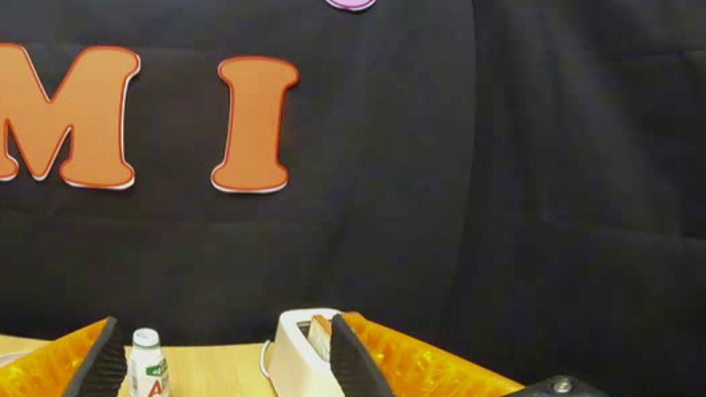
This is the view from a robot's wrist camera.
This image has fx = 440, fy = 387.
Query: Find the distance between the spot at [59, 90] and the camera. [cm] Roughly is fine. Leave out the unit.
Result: 65
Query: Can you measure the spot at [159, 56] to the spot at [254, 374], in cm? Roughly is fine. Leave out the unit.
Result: 72
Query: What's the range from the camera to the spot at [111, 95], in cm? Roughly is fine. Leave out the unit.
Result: 69
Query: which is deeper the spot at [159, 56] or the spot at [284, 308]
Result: spot at [284, 308]
